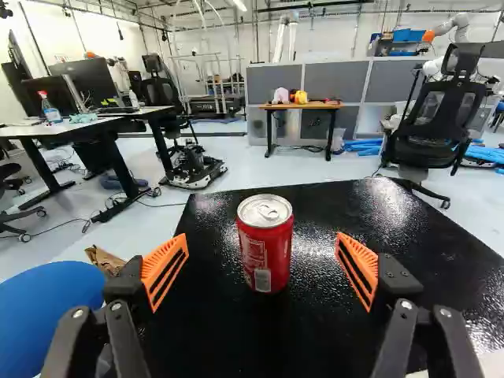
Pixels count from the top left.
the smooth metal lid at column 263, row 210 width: 54mm
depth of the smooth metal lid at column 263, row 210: 187mm
